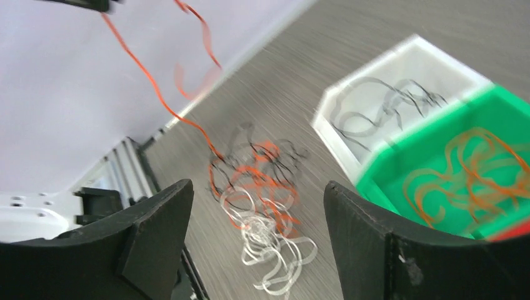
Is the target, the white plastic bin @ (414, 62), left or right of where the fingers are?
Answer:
right
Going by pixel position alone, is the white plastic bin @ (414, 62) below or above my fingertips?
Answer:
above
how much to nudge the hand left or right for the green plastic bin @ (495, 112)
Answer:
right by 10.0 in
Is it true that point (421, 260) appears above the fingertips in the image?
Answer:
no
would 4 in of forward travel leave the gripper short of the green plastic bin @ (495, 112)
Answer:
yes
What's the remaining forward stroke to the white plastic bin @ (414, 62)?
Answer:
around 10.1 in
